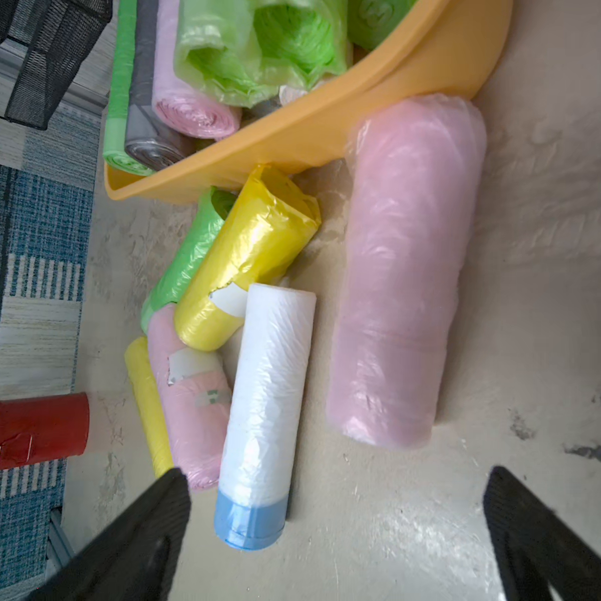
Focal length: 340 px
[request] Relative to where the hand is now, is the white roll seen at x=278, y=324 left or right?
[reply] For the white roll seen at x=278, y=324, it's left.
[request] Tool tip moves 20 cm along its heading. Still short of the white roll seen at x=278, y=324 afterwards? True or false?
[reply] False.
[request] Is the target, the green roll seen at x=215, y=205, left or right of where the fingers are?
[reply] Left.
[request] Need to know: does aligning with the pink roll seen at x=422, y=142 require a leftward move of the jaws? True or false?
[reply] False.
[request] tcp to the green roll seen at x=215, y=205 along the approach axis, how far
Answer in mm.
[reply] 191 mm along the approach axis.
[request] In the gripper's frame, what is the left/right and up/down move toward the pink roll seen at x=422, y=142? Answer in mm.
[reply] The gripper should go 33 mm right and 80 mm up.
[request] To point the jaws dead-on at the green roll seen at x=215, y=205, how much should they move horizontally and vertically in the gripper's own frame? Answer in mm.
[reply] Move 91 mm left and 33 mm up.
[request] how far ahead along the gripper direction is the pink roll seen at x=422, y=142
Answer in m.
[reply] The pink roll seen at x=422, y=142 is 0.081 m ahead.
